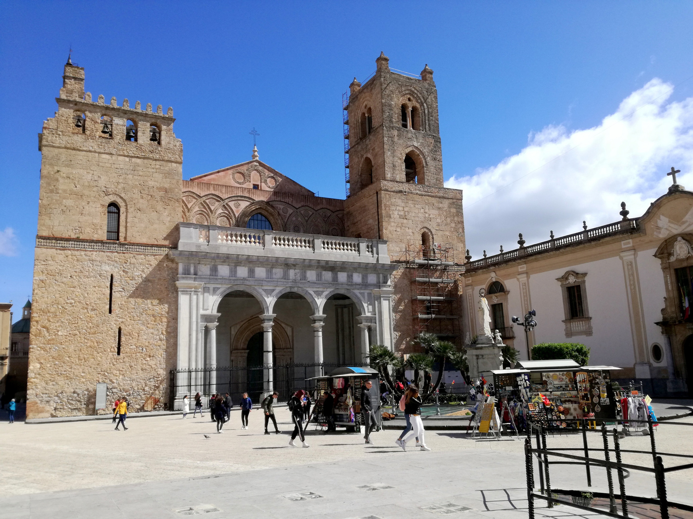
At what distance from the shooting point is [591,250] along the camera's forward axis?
25.6 meters

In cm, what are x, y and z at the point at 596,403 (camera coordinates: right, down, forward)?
(623, 359, 1393)

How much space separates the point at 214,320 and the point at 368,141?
49.1 feet

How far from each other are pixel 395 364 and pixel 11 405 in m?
15.5

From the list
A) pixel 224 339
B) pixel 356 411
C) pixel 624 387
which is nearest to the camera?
pixel 356 411

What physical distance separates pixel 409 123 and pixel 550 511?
29043 mm

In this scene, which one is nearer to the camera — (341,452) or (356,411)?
(341,452)

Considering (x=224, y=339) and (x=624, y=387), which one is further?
(x=224, y=339)

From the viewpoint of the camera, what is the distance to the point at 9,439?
15836 mm

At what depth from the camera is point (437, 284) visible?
102 feet

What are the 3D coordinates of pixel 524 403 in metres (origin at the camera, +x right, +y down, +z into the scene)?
(4.32, 3.51, 13.60)

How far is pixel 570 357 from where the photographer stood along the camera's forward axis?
74.9 ft

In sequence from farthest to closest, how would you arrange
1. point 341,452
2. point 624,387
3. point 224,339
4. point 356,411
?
point 224,339 > point 624,387 > point 356,411 > point 341,452

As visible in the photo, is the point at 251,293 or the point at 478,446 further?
the point at 251,293

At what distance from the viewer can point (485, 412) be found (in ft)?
44.1

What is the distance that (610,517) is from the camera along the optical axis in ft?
20.3

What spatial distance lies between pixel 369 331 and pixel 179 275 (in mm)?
9861

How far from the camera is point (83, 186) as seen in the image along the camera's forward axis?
24.2 m

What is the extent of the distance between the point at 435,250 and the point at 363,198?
5.05 meters

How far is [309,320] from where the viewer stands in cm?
3083

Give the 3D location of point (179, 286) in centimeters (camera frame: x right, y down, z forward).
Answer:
(-724, 118, 2425)

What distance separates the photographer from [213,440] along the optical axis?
1422 centimetres

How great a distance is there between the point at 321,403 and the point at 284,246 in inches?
457
